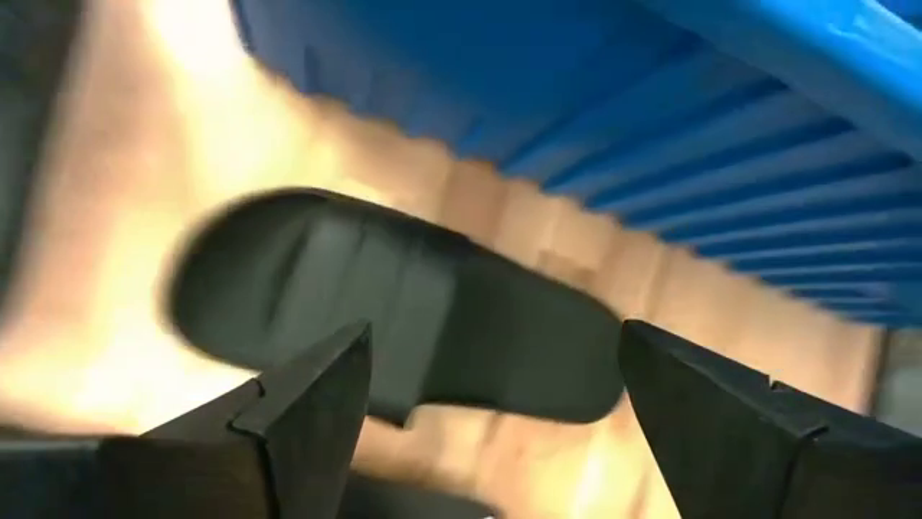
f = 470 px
the black slide near [404, 325] left or right of hand: left
remaining fingertip advance to the black slide near [404, 325]: 9.6 cm
